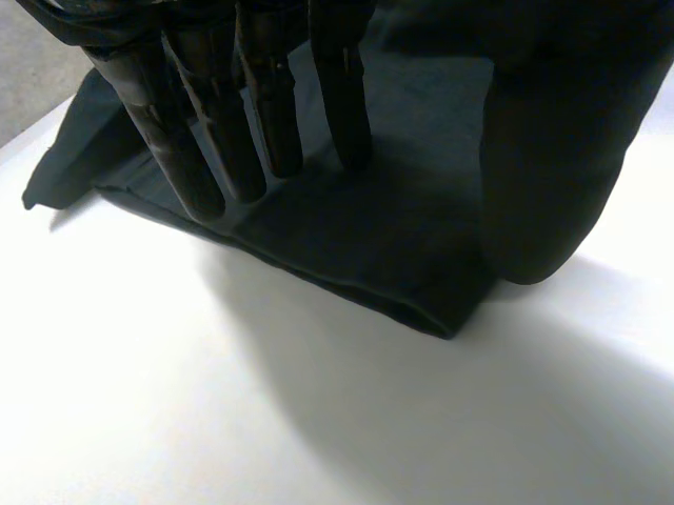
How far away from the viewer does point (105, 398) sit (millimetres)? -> 158
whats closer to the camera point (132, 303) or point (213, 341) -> point (213, 341)
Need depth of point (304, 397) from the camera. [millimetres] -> 129
